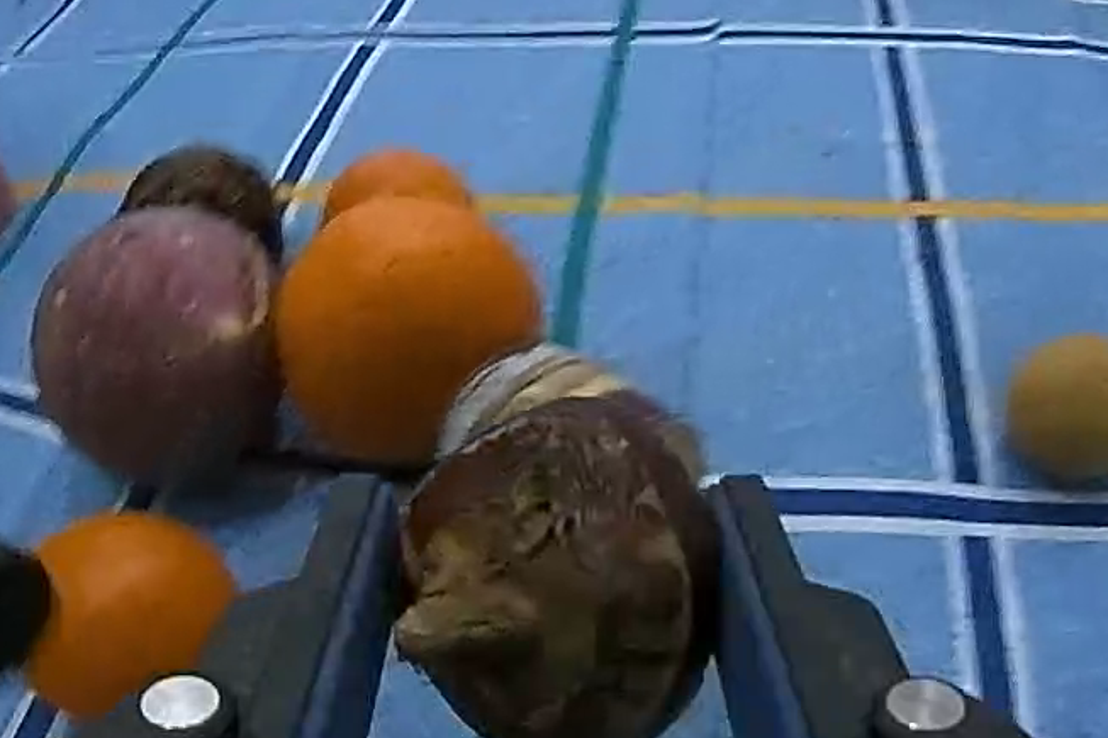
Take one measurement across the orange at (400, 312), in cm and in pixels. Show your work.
Real span: about 4.6 cm
Edge pixels: (306, 419), (484, 219)
Span in the image = sqrt((484 - 306)^2 + (419 - 219)^2) = 268 px
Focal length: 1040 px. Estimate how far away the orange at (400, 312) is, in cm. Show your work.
Depth = focal length * real span / span in the image = 1040 * 4.6 / 268 = 17.9 cm
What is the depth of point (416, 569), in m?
0.107
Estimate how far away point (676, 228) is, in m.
0.227
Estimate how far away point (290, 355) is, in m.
0.172
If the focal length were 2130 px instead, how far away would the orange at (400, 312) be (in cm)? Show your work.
Depth = focal length * real span / span in the image = 2130 * 4.6 / 268 = 36.6 cm
